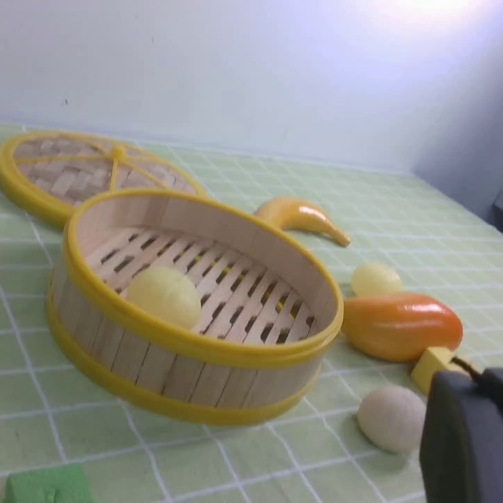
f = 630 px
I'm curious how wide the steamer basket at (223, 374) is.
7.5 inches.
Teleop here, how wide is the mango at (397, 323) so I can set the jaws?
2.3 inches.
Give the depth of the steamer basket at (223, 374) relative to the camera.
15.5 inches.
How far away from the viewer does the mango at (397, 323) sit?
20.8 inches.
